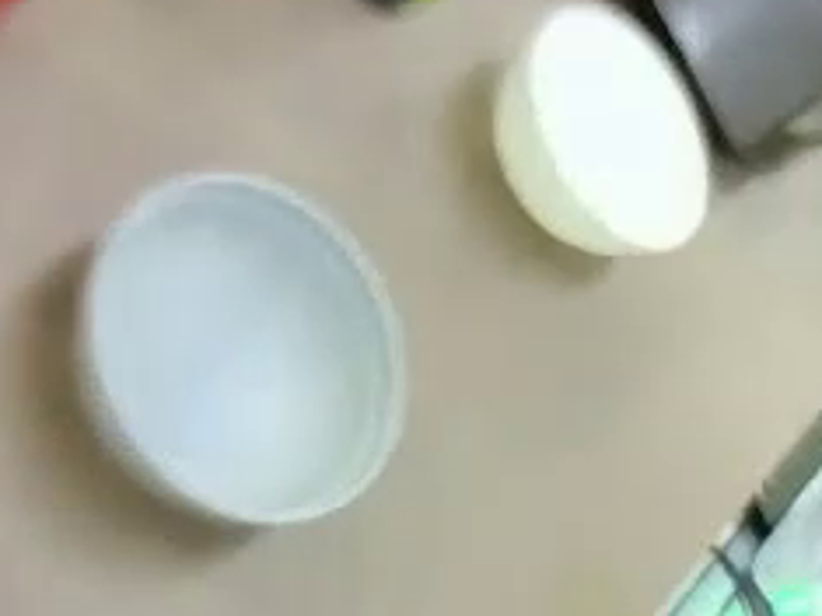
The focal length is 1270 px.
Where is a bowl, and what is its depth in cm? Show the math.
Pixel: (239, 327)
Edges: (241, 176), (241, 523)
Size in pixels = 523 - 176 = 347 px
Real size ≈ 11.1 cm
Depth = focal length × real size / size in pixels = 1270 × 11.1 / 347 = 40.6 cm
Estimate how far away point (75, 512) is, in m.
0.378
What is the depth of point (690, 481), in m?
0.584
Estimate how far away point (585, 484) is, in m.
0.538
